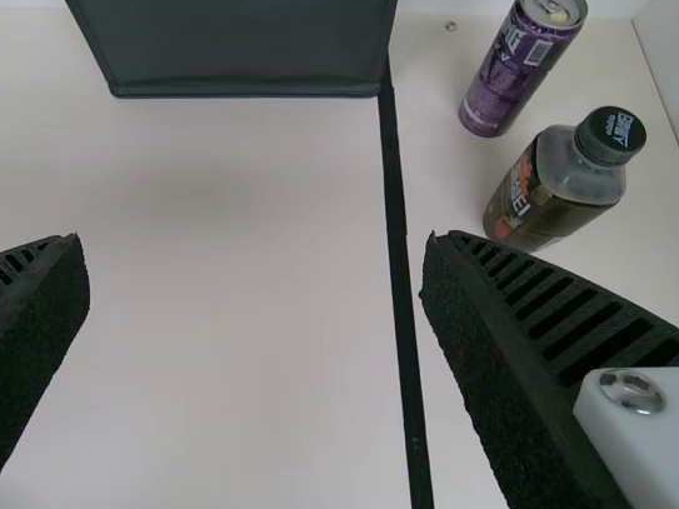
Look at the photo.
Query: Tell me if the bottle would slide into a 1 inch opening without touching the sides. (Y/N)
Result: N
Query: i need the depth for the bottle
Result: approximately 13.8 inches
